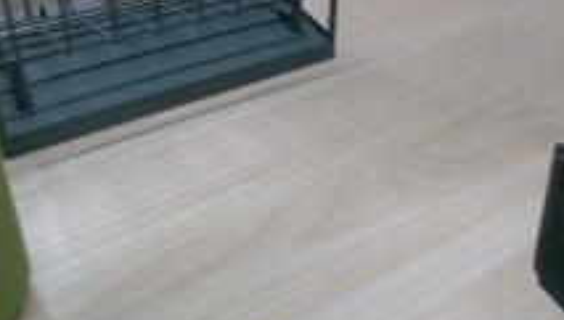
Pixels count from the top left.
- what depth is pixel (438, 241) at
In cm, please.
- The camera sees pixel (438, 241) at a depth of 24.4 cm.
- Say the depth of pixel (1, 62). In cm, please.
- The estimated depth of pixel (1, 62) from the camera is 28.7 cm.
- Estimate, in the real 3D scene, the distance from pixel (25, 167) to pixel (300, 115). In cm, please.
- In the real scene, pixel (25, 167) and pixel (300, 115) are separated by 15.4 cm, point to point.
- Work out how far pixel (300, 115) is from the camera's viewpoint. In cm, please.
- Measured from the camera, pixel (300, 115) is 33.5 cm away.
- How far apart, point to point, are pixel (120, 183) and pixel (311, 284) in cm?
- The vector from pixel (120, 183) to pixel (311, 284) has a length of 10.9 cm.
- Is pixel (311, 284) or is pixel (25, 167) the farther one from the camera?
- Measured from the camera, the farther of pixel (311, 284) and pixel (25, 167) is pixel (25, 167).
